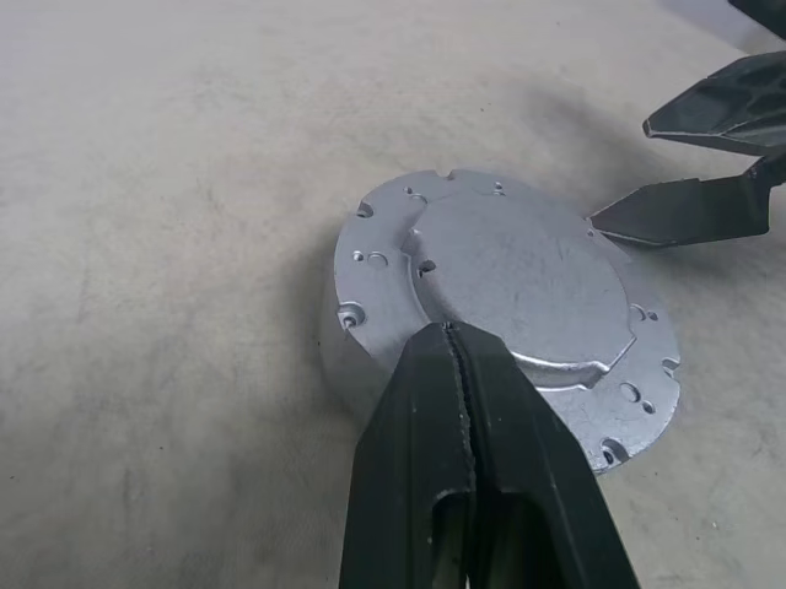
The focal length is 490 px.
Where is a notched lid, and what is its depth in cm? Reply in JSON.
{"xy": [516, 264], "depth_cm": 12.4}
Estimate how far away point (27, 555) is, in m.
0.092
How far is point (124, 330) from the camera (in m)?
0.125
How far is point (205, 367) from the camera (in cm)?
12.4
